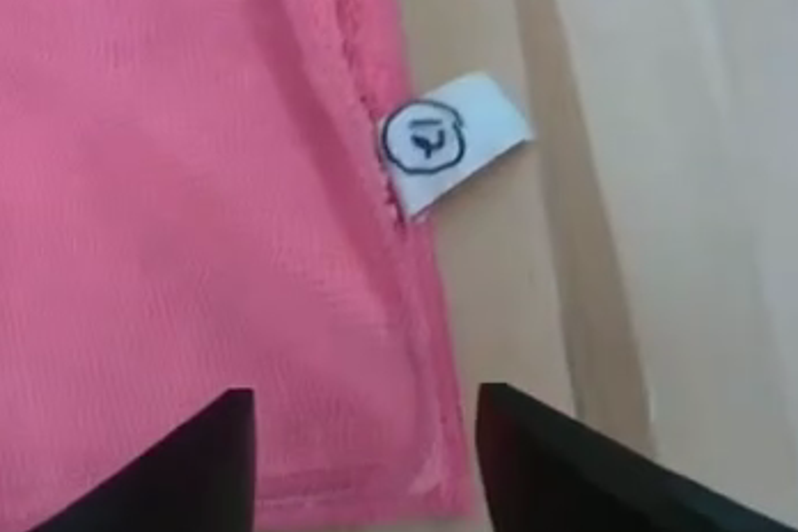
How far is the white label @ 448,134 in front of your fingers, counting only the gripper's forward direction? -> Approx. 6.1 centimetres.
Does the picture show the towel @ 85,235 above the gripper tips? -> Yes.
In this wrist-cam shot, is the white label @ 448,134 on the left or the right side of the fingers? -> Right.
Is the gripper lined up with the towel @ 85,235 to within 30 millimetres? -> no
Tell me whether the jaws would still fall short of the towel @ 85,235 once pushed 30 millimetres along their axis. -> yes
